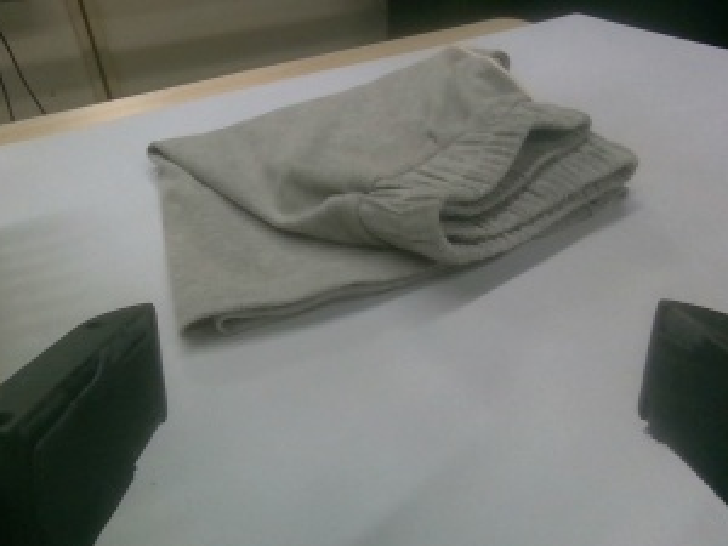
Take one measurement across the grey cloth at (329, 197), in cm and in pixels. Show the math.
Actual span ≈ 21.6 cm
Opposite edges: (168, 250), (584, 116)
Span in the image = √((584 - 168)² + (250 - 116)²) = 437 px
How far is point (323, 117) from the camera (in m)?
0.322
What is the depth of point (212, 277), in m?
0.233
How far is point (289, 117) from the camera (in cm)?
32.9
